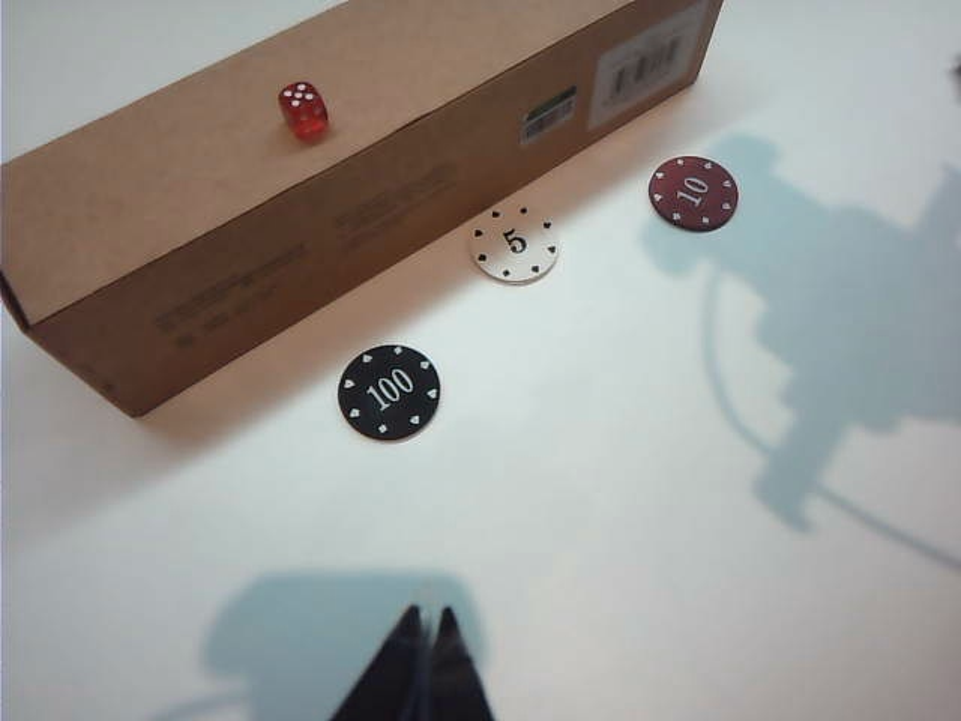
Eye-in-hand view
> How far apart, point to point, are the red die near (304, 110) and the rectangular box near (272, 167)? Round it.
2cm.
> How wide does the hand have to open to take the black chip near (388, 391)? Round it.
4cm.
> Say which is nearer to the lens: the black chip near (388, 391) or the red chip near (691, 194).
The black chip.
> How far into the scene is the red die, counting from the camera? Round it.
22cm.
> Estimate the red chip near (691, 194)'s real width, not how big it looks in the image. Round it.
4cm.
